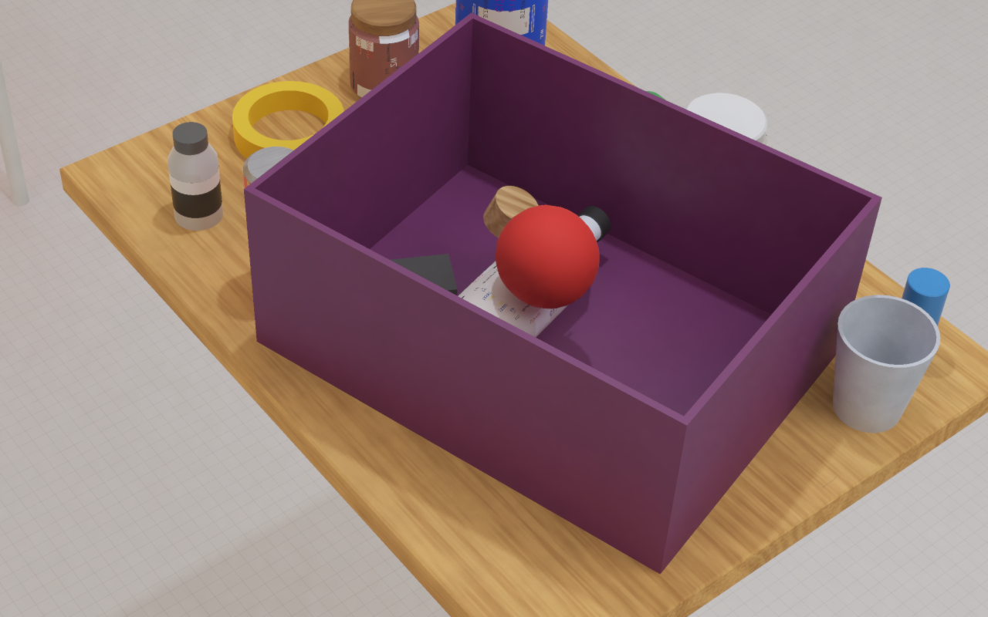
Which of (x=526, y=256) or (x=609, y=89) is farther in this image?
(x=609, y=89)

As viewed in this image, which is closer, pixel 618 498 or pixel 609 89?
pixel 618 498

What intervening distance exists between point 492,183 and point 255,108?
244 mm

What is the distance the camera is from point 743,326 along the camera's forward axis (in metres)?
1.47

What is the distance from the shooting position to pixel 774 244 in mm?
1434

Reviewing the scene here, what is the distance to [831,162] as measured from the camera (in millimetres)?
3103

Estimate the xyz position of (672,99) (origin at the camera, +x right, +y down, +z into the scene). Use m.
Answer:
(0.337, -0.395, 3.218)

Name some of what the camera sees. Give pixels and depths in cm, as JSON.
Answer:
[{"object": "cup", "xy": [883, 340], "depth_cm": 140.1}]

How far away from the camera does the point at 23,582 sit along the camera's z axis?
2.38 meters

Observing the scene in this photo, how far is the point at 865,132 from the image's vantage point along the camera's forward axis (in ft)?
10.40

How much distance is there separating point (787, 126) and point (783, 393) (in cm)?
188.6

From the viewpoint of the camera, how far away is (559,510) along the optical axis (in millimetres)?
1316

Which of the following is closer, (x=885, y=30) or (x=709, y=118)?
(x=709, y=118)

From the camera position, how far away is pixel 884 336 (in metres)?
1.40

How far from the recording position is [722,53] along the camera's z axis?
10.914 feet

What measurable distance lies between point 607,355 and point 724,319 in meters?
0.11

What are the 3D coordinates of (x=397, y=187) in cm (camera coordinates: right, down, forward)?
(-8.6, -10.8, 151.4)

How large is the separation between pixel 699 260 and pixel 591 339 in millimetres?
127
